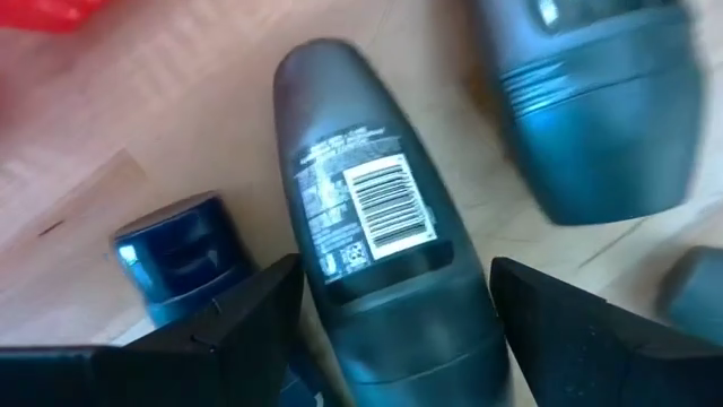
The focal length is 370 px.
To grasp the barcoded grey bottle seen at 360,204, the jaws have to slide left.
